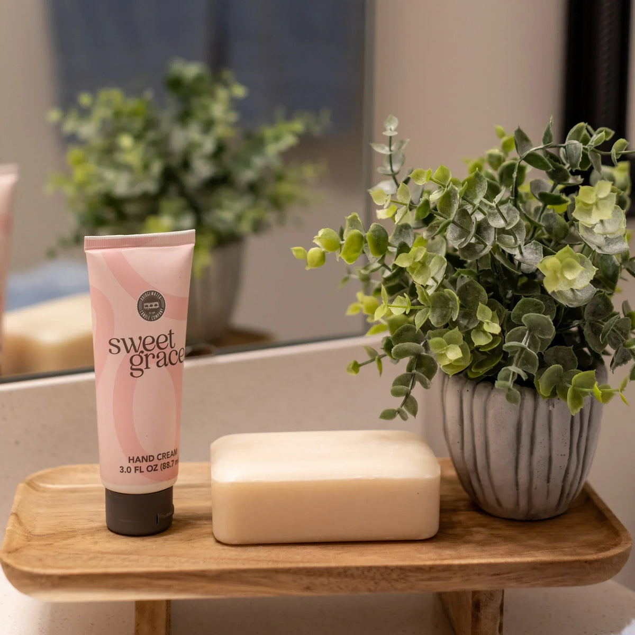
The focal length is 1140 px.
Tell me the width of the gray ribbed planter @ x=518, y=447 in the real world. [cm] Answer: 9.0
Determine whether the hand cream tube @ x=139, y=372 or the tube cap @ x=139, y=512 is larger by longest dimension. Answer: hand cream tube
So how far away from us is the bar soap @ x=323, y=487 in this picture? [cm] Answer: 54.4
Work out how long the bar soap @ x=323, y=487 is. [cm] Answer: 10.9
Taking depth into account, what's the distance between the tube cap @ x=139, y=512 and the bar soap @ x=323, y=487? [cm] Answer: 9.0
